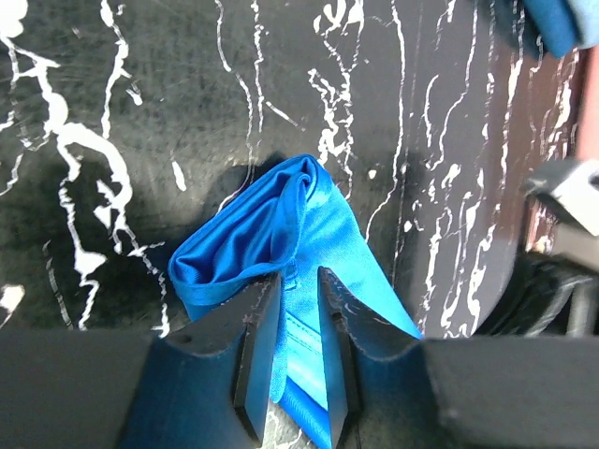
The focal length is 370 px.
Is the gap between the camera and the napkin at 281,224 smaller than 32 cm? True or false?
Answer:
true
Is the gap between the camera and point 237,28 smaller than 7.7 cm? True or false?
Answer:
false
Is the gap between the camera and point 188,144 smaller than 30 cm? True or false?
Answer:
true
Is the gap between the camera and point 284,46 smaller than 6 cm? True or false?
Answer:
false
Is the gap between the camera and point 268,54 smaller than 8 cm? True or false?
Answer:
false
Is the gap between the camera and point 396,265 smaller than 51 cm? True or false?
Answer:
true
